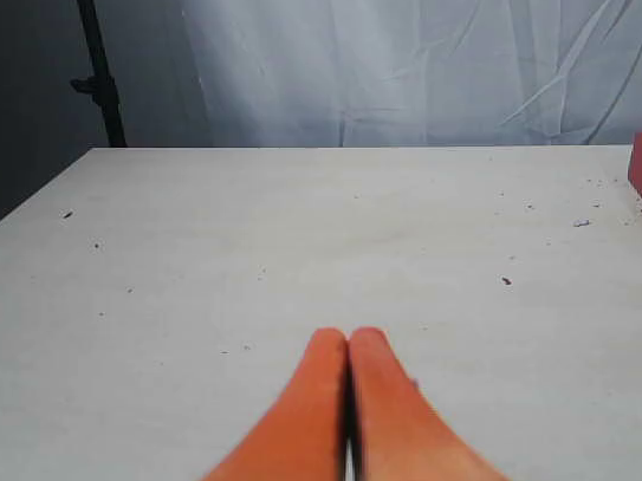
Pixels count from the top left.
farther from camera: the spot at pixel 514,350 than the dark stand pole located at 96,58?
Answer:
No
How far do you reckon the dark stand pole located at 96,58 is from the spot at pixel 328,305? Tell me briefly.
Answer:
Looks like 49.1 cm.
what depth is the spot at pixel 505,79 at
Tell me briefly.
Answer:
Estimated at 65.1 cm.
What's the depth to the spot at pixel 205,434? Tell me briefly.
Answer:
Roughly 34.5 cm.
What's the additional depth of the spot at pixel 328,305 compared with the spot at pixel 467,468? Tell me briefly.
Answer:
Approximately 36.7 cm.
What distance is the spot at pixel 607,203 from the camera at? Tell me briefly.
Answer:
Depth: 53.2 cm.
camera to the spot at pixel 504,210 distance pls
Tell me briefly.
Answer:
Maybe 53.7 cm.
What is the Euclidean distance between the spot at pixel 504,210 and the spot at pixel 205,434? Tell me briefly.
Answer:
Close to 33.6 cm.
